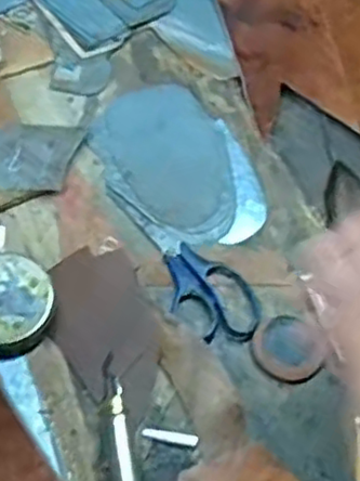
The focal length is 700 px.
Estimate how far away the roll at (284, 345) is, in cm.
56.5
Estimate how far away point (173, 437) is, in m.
0.539
